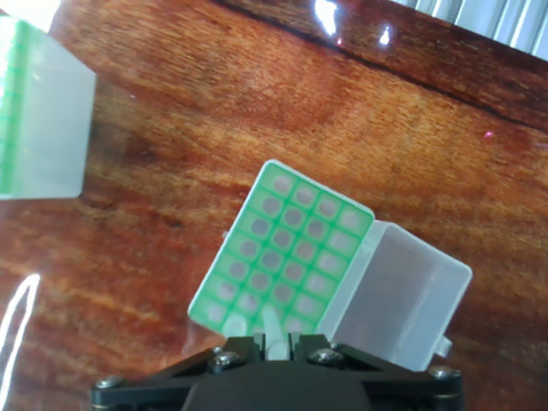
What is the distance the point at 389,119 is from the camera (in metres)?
0.488

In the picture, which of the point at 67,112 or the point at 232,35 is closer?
the point at 67,112

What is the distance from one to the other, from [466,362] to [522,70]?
0.283m

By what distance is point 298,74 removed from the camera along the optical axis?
0.488 metres

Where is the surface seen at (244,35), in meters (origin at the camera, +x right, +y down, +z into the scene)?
(-0.027, -0.160, 0.488)

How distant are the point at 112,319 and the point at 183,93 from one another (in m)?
0.223

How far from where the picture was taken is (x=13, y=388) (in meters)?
0.492

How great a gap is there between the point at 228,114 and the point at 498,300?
1.020 feet

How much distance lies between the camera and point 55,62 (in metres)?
0.400

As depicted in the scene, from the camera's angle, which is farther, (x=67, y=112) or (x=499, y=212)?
(x=499, y=212)

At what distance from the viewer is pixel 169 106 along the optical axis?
1.605 feet

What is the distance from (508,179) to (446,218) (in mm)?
69

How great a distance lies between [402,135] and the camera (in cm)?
48.8

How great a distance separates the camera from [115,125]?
0.490 metres

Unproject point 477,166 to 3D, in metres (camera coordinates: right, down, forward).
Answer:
(0.194, -0.037, 0.488)

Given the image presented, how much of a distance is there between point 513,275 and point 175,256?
32.1cm

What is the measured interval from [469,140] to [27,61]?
380 mm

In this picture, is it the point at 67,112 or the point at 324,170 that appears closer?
the point at 67,112

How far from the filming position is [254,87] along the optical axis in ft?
1.603

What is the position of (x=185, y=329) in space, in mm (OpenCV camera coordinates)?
(-83, 117, 491)

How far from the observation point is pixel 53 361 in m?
0.491
